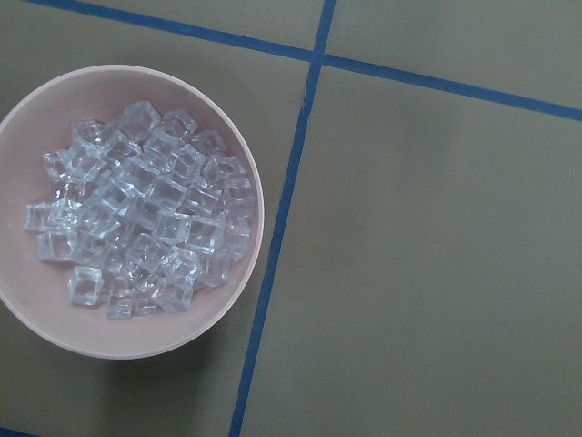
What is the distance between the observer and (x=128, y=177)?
0.327 metres

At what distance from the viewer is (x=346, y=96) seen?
380 mm

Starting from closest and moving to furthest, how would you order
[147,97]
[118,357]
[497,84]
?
[118,357] < [147,97] < [497,84]

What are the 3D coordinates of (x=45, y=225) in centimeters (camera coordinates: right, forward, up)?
(-19.6, 33.5, -0.7)

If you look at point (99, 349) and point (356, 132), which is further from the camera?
point (356, 132)

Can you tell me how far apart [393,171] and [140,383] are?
303 millimetres

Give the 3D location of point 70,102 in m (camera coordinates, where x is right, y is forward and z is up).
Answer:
(-0.164, 0.311, 0.085)

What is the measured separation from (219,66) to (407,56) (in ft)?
0.557

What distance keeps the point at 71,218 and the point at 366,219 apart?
0.248 metres

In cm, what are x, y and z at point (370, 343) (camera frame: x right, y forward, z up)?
(7.2, 38.7, -11.6)

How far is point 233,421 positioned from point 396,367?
16.0 centimetres

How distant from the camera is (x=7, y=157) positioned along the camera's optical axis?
1.001 feet

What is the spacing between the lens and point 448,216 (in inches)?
15.07

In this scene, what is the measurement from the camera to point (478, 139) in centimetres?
38.0

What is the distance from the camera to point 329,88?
38.0 cm

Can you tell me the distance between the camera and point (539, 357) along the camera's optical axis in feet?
1.267

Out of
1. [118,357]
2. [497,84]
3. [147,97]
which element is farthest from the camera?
[497,84]

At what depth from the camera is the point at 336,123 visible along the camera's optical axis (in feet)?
1.250

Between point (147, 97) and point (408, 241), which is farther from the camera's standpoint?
point (408, 241)

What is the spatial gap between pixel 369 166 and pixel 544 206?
0.163 meters

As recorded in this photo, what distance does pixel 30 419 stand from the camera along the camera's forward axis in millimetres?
390

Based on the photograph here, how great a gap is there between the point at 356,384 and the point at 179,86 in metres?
0.297
